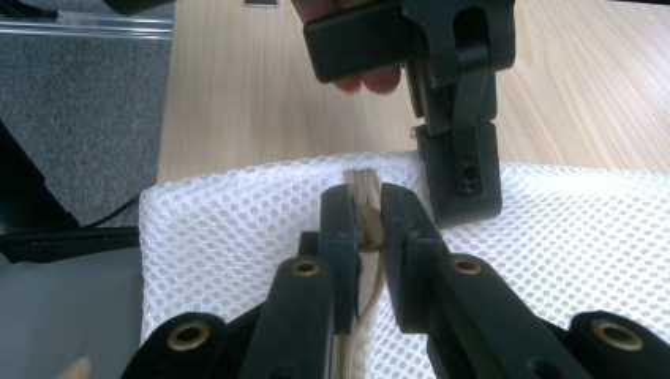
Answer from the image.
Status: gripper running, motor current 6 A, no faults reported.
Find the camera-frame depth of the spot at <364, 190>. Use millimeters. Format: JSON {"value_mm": 104}
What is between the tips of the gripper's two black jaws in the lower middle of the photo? A small tan zipper pull
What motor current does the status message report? The status message reports a motor current of 6 A.
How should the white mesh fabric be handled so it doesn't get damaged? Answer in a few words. Gently, without snagging the mesh
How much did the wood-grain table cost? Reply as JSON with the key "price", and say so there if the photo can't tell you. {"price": "can't tell from the photo"}
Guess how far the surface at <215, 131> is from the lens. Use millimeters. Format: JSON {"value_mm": 172}
